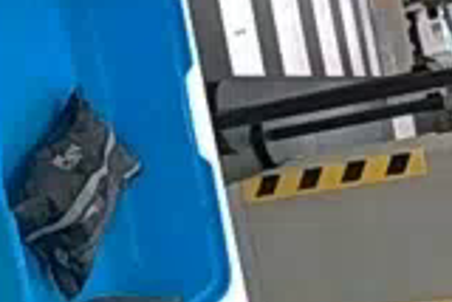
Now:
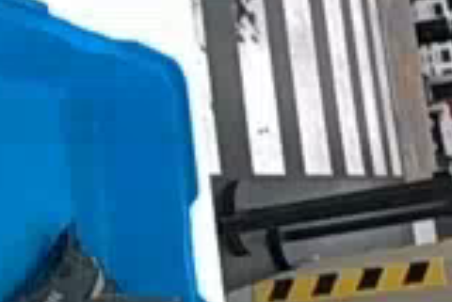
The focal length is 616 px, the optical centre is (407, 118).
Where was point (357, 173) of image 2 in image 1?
[336, 74]
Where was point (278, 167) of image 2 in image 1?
[257, 69]
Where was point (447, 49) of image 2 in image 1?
out of view
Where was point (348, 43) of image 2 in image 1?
out of view
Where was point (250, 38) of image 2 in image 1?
out of view
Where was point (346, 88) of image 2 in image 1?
out of view
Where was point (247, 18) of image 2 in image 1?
out of view
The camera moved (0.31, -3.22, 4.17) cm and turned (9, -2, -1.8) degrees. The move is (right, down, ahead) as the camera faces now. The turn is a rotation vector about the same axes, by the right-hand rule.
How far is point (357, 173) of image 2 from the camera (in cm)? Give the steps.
In image 1: (336, 74)
Lens distortion: small
With the camera's turn undone = (336, 74) rotated by (-9, 2, 1.8) degrees = (358, 169)
Shift in y = 169 - 173 = -4 px, too small to triangulate
Depth by eye ≈ 463.4 cm
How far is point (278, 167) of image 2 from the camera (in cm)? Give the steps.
In image 1: (257, 69)
Lens distortion: small
With the camera's turn undone = (257, 69) rotated by (-9, 2, 1.8) degrees = (280, 162)
Shift in y = 162 - 167 = -5 px, too small to triangulate
Depth by eye ≈ 305.0 cm
